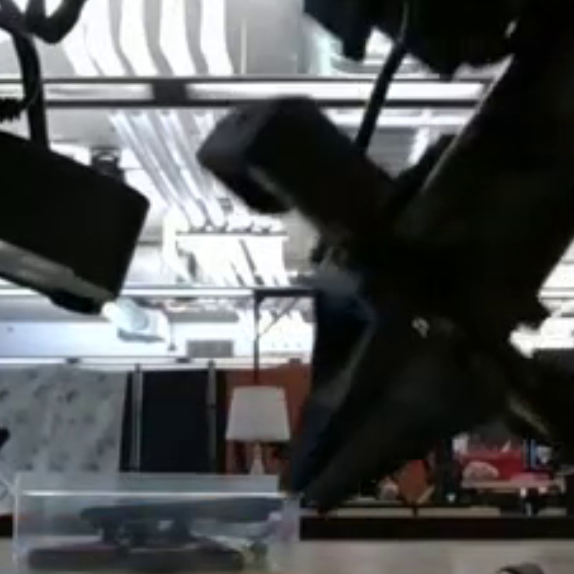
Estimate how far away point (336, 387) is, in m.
0.273
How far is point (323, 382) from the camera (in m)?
0.285
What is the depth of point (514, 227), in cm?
27.2
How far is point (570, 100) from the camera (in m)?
0.276
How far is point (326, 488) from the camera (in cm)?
29.0
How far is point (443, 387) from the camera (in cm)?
28.4
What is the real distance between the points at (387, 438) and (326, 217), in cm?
8.3
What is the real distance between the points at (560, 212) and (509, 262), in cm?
2.6
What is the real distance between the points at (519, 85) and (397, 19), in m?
0.049
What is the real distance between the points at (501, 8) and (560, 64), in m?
0.030
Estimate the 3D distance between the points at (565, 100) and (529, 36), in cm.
3.5
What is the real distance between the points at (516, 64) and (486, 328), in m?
0.092
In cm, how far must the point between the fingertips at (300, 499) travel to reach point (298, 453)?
1.7
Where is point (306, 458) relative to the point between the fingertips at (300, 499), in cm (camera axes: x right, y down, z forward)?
0.3, -1.5, -1.2
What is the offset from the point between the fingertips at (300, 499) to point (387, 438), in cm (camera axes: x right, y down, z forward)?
3.0, -2.1, -0.4
